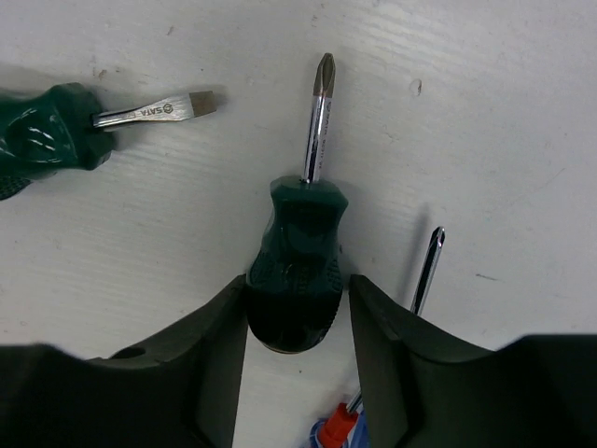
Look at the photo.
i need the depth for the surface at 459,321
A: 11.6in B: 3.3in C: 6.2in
C

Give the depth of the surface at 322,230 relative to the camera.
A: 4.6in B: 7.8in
A

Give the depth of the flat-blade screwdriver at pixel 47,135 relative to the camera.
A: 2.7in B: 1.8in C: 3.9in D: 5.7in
C

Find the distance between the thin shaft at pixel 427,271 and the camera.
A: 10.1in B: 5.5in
B

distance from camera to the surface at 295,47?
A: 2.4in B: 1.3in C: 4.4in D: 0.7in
C

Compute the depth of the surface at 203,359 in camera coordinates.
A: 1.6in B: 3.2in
B

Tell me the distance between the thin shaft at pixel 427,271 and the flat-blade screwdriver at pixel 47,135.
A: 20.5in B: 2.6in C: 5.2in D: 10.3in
C

